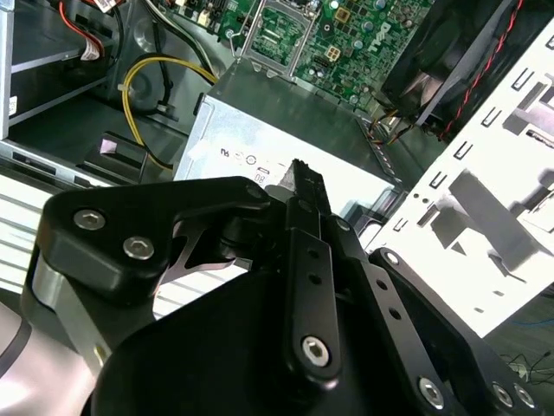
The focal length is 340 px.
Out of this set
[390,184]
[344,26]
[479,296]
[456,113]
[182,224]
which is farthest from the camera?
[479,296]

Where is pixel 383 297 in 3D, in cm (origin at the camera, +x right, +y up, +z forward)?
(2.7, -2.3, 8.7)

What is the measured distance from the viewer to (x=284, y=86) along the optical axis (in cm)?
30.9

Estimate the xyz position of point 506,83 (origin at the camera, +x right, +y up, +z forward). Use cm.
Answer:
(11.9, 6.3, 17.5)

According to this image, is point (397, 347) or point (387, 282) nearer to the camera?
point (397, 347)

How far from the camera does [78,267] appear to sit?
7.2 cm

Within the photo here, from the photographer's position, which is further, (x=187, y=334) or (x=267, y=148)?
(x=267, y=148)

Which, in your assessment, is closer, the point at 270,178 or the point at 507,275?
the point at 270,178

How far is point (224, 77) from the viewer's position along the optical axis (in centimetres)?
24.6

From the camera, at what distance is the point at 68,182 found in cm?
22.2

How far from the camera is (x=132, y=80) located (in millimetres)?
342

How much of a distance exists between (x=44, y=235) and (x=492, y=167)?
0.428 meters

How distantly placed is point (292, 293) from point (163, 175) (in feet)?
0.770

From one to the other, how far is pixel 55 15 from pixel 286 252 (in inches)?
12.83

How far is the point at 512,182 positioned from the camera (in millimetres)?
390

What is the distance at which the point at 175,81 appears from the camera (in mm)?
343

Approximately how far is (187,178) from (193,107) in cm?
15.6

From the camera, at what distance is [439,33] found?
22.2 centimetres

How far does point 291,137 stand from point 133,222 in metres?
0.144

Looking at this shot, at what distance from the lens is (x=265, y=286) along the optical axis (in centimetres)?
8.7

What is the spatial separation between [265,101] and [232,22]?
0.368 ft

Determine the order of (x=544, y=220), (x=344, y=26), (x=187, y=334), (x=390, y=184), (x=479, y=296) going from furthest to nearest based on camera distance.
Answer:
(x=479, y=296) > (x=544, y=220) > (x=344, y=26) > (x=390, y=184) > (x=187, y=334)

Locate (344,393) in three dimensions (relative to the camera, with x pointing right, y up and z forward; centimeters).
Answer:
(1.3, -3.7, 6.7)
